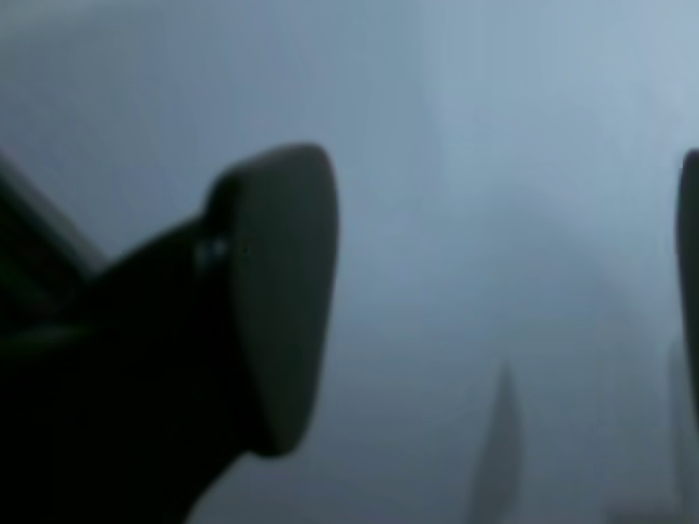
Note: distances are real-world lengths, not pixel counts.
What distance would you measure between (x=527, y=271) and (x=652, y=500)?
0.293 ft

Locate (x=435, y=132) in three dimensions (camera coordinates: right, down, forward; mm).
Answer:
(34, -51, 288)

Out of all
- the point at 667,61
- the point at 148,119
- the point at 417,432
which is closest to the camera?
the point at 667,61

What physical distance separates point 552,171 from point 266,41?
0.161 meters

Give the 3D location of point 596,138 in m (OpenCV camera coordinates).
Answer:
(0.084, -0.042, 0.239)

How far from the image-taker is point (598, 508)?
248mm

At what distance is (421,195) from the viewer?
0.963 feet

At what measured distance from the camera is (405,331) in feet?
0.990

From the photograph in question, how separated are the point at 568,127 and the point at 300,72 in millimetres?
137

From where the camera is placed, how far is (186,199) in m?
0.391

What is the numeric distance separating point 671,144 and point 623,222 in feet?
0.101

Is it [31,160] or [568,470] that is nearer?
[568,470]

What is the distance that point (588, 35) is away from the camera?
23.8cm

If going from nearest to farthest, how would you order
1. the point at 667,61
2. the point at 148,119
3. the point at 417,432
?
1. the point at 667,61
2. the point at 417,432
3. the point at 148,119

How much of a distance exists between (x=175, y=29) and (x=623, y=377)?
0.931 feet

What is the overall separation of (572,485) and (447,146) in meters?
0.134

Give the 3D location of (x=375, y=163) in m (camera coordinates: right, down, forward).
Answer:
(0.012, -0.041, 0.309)

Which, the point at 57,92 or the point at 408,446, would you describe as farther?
the point at 57,92

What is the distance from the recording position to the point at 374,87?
30.8 cm

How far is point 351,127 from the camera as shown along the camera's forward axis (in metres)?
0.317

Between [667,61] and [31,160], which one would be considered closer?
[667,61]

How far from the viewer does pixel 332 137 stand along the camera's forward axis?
12.81 inches

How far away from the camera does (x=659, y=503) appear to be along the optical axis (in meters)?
0.231
